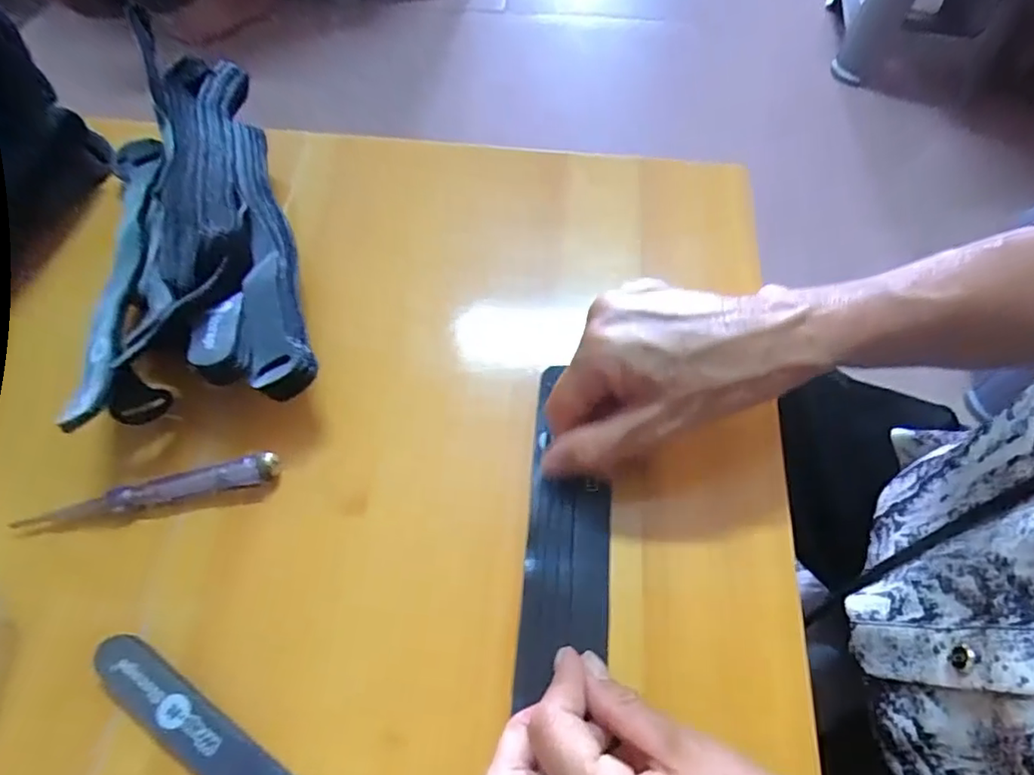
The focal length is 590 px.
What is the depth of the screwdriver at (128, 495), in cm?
28.9
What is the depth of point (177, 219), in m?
0.31
